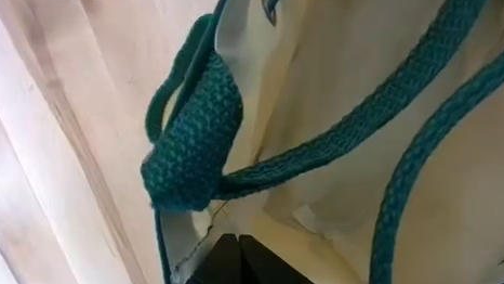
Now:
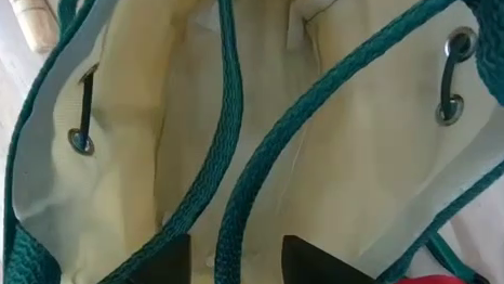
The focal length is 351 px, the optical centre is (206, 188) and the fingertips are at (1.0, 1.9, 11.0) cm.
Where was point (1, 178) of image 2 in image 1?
[124, 103]
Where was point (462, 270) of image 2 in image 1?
out of view
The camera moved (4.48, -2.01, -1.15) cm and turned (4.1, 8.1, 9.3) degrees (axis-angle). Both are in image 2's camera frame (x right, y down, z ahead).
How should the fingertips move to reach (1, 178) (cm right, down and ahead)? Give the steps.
Same point in image 1: (124, 103)
Lens distortion: small
With the camera's turn undone = (124, 103) rotated by (-4.1, -8.1, -9.3) degrees = (60, 145)
Disparity in x = 60 - 1 = 59 px
Pixels from centre = 60 - 206 = -146 px
Depth = (focal length * move right - pixels from centre * move ahead) / disparity = (351 * 4.48 - (-146) * (-1.15)) / 59 = (1572.48 - 167.9) / 59 = 1404.58 / 59 = 23.8 cm
Right of the camera: about -14.1 cm
Down from the camera: about -0.7 cm
Offset = (right, down, depth) - fingertips = (-14.1, -0.7, 23.8) - (1.0, 1.9, 11.0) = (-15.1, -2.6, 12.8) cm
Between the fingers? no
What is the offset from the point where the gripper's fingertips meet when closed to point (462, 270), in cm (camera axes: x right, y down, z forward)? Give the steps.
Same point in image 1: out of view, so can't triangulate
Depth by eye: about 24.1 cm
Right of the camera: about 17.8 cm
Down from the camera: about 5.7 cm
Offset = (right, down, depth) - fingertips = (17.8, 5.7, 24.1) - (1.0, 1.9, 11.0) = (16.8, 3.8, 13.1) cm
Between the fingers? no
